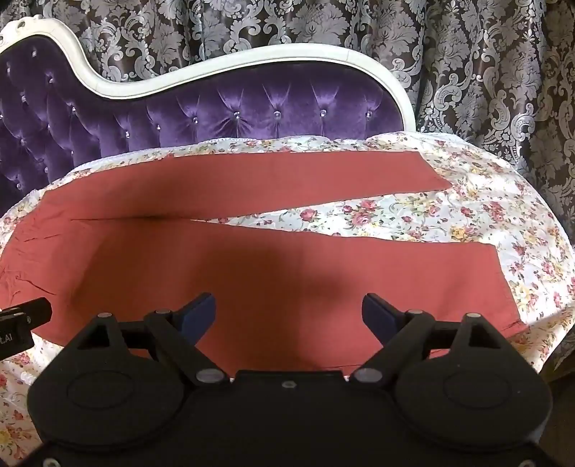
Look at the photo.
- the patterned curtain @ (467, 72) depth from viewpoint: 0.473 m
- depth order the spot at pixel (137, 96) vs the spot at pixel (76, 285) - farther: The spot at pixel (137, 96)
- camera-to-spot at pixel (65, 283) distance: 0.277 m
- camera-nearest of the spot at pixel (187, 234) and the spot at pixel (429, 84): The spot at pixel (187, 234)
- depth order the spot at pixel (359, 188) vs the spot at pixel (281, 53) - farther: The spot at pixel (281, 53)
